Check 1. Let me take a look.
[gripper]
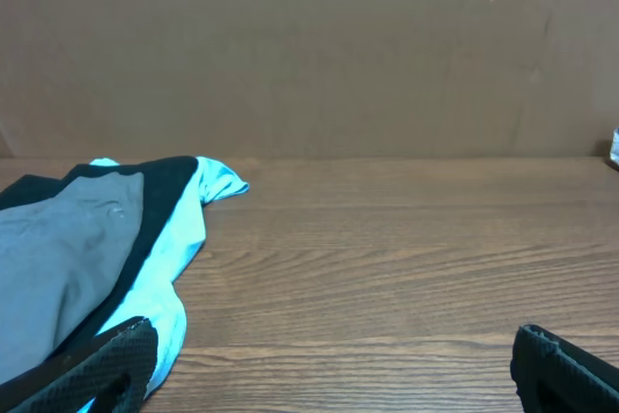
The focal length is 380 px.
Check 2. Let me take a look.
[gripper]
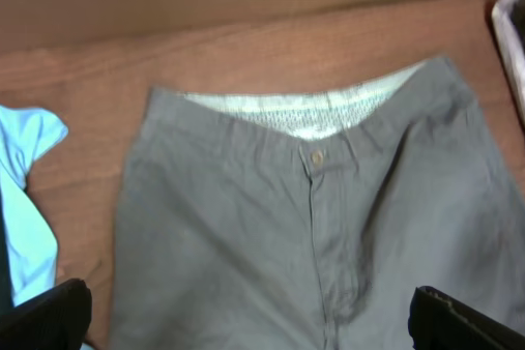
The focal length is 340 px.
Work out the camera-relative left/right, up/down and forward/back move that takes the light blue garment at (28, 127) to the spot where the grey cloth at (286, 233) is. 28.4 centimetres right, 12.0 centimetres down, 3.7 centimetres forward
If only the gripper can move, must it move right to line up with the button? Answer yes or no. yes
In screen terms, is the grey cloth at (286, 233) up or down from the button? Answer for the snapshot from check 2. down
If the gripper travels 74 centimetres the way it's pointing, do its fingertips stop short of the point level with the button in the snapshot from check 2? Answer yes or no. no
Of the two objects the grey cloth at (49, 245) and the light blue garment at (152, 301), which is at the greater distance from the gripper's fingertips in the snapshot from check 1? the grey cloth
